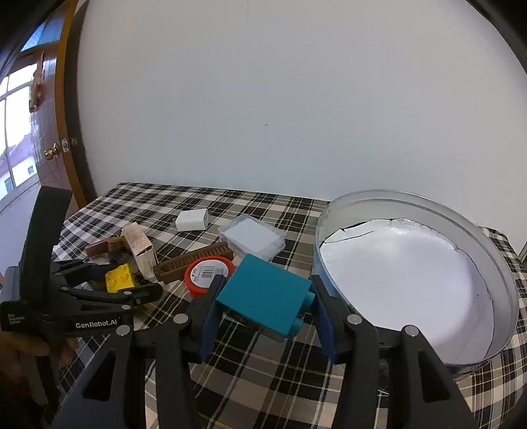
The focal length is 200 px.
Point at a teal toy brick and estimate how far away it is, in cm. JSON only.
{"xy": [263, 299], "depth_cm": 9.2}
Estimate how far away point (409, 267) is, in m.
0.208
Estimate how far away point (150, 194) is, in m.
0.439
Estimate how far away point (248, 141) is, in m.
0.366
